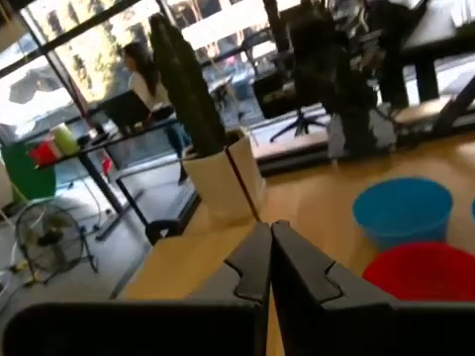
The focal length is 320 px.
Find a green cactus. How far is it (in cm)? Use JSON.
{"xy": [173, 53], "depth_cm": 49.5}
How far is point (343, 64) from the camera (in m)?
0.407
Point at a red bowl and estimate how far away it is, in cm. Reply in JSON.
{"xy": [427, 271], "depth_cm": 33.5}
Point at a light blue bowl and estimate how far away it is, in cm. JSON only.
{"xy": [402, 209], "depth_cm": 44.3}
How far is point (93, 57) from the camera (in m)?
3.299
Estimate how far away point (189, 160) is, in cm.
57.6
